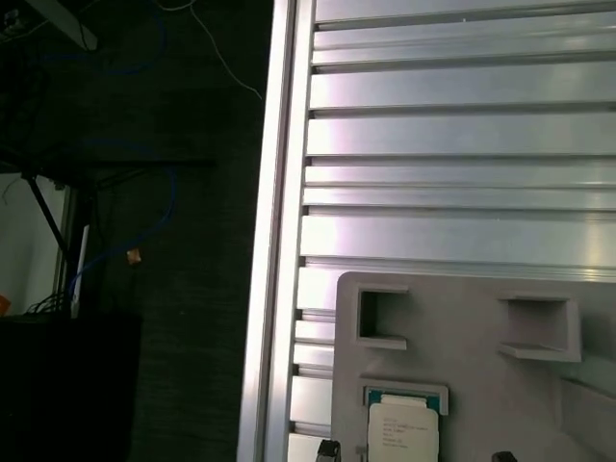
Which is further into the scene, the surface at (495, 119) or the surface at (55, 219)?
=> the surface at (55, 219)
What's the depth to the surface at (134, 207)? In centimetres, please.
=> 103.9 cm
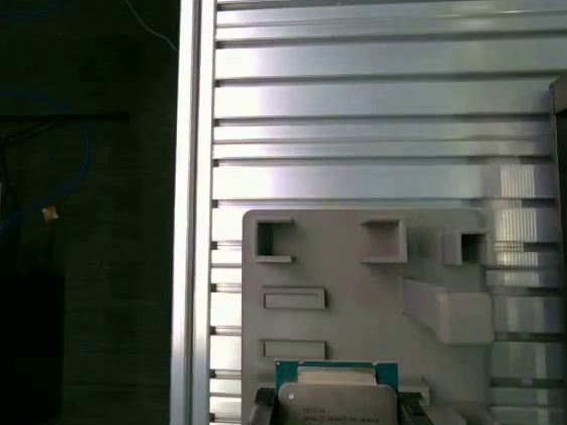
Which is further into the scene, the surface at (150, 406) or the surface at (176, 379)?
=> the surface at (150, 406)
What's the depth to the surface at (135, 41)? In centimetres, please.
=> 132.2 cm
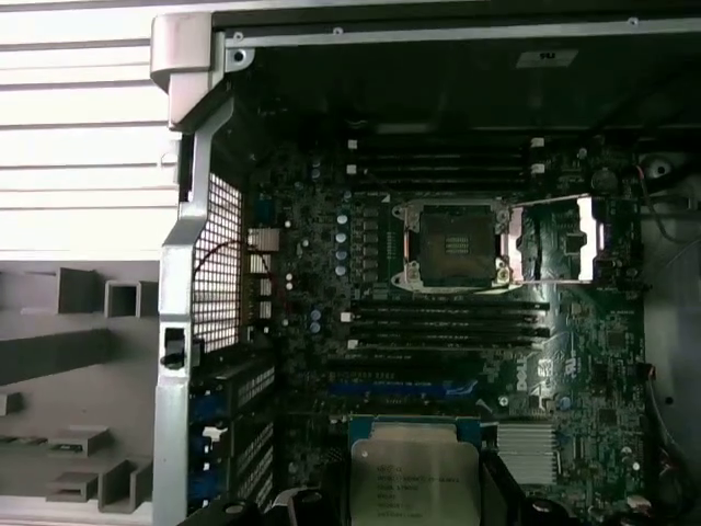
Which is further into the scene, the surface at (379, 225) or the surface at (495, 34)?
=> the surface at (379, 225)
What's the depth to the surface at (295, 339)? In centimetres, please.
=> 34.7 cm
